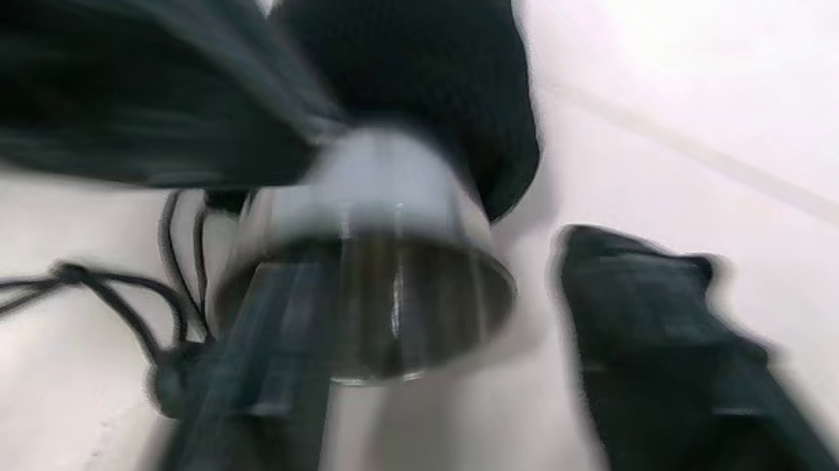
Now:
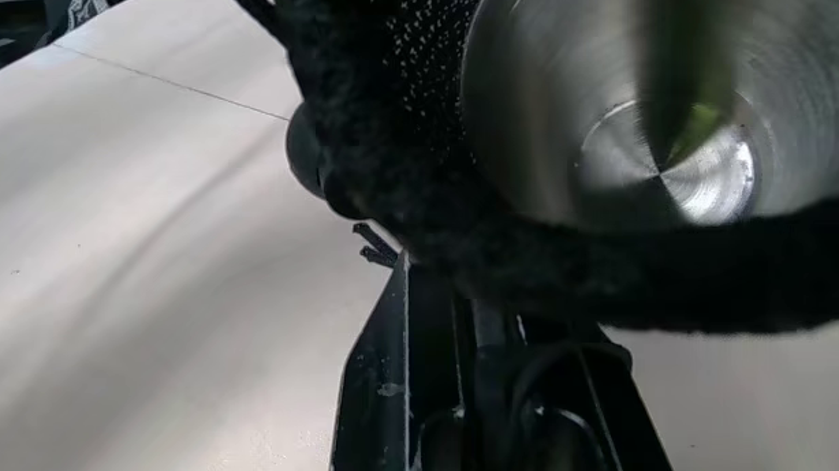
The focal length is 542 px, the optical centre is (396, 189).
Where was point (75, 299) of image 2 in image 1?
out of view
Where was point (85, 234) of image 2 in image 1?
out of view
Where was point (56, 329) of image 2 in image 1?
out of view
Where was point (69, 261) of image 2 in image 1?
out of view
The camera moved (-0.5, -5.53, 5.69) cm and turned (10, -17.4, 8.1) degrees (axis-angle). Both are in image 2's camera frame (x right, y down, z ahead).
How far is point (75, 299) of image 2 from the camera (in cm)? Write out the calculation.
Match in image 1: out of view, so can't triangulate
Depth by eye ≈ 24.6 cm
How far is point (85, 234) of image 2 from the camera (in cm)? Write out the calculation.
Match in image 1: out of view, so can't triangulate
Depth by eye ≈ 28.7 cm
